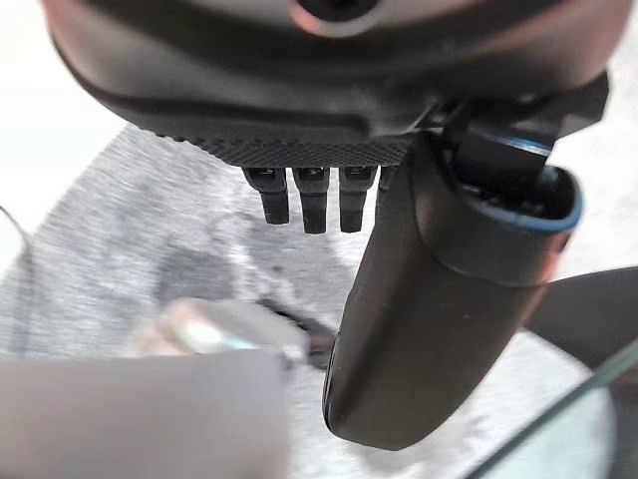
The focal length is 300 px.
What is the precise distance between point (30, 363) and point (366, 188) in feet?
0.418

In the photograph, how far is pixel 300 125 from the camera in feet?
0.181

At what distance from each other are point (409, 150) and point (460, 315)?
1.43 inches

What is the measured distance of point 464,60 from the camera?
0.139 ft

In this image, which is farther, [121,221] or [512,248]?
[121,221]

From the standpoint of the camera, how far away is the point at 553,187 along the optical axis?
53 mm

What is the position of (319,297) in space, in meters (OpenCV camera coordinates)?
(-0.022, 0.077, 0.500)

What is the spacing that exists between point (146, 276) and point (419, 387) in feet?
1.626

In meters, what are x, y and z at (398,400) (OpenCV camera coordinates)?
(0.018, 0.040, 0.081)

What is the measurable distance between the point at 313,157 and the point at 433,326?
0.182 ft

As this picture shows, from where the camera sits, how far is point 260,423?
0.149 m

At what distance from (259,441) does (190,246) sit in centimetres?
39.8

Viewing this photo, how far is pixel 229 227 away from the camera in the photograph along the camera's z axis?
49.1 centimetres

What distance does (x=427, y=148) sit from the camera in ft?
0.188

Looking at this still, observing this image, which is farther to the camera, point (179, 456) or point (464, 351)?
point (179, 456)

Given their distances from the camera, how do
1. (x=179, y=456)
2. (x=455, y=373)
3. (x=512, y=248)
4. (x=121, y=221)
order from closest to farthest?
(x=512, y=248) → (x=455, y=373) → (x=179, y=456) → (x=121, y=221)

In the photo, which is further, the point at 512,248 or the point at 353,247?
the point at 353,247

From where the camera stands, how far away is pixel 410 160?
0.063m

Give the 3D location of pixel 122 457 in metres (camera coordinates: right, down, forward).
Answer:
(-0.063, 0.061, 0.089)

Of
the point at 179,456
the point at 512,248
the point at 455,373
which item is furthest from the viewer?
the point at 179,456

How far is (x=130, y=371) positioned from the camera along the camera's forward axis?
103 mm

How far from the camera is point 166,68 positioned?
0.145 ft

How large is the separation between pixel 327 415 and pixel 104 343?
487 millimetres
